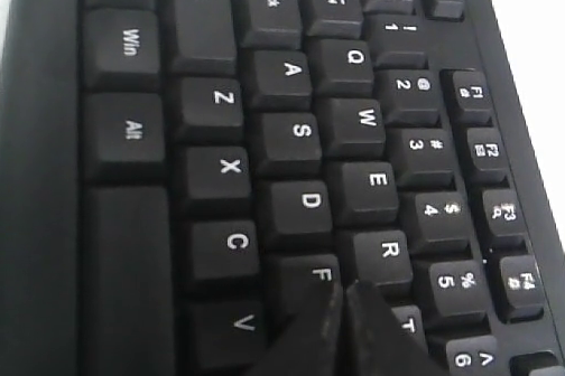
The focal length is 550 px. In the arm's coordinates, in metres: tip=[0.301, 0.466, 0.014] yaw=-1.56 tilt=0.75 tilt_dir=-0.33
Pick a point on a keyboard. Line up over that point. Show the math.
Keyboard: pixel (241, 129)
Spot straight below the gripper: (338, 352)
Offset right in the image ≈ -0.025 m
Offset up in the image ≈ 0.052 m
Image right, in the arm's axes = (cos(yaw), sin(yaw)) = (cos(-1.56), sin(-1.56)) = (0.011, -1.000)
Image up, in the arm's axes = (-sin(yaw), cos(yaw)) = (1.000, 0.011)
Move = offset right * image right + offset up * image up = -0.025 * (0.011, -1.000) + 0.052 * (1.000, 0.011) = (0.052, 0.026) m
New position = tip + move = (0.301, 0.466) + (0.052, 0.026) = (0.353, 0.492) m
Length of the move = sqrt(0.052^2 + 0.026^2) = 0.058 m
Lined up to begin with (within 0.02 m)? 0.058 >= 0.02, so no
